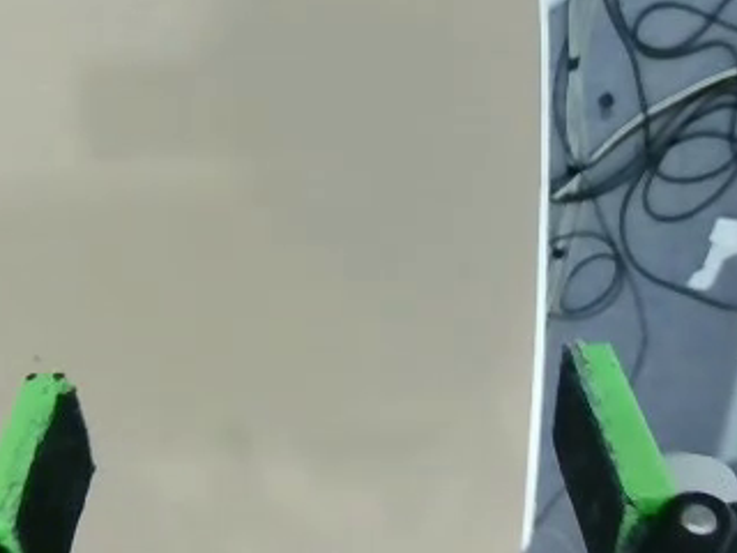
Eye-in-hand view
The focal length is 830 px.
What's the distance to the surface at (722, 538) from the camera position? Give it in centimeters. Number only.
9.1
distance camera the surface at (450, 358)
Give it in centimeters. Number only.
32.5
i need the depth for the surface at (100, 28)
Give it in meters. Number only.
0.235
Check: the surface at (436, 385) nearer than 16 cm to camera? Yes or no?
no
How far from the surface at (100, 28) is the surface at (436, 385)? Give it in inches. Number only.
7.3
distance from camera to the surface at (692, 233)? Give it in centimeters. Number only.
140.0
